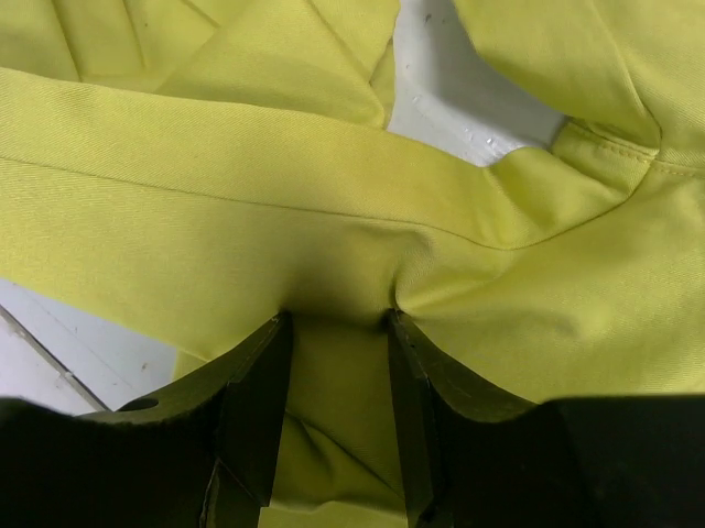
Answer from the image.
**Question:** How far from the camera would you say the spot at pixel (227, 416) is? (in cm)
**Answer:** ~7 cm

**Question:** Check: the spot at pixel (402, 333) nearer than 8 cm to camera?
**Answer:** No

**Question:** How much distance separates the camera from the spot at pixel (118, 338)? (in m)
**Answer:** ~0.20 m

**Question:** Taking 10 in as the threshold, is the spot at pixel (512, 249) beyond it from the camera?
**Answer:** No

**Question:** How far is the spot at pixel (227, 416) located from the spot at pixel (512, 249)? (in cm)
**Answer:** ~12 cm

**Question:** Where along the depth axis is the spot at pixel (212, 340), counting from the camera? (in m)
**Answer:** ~0.15 m

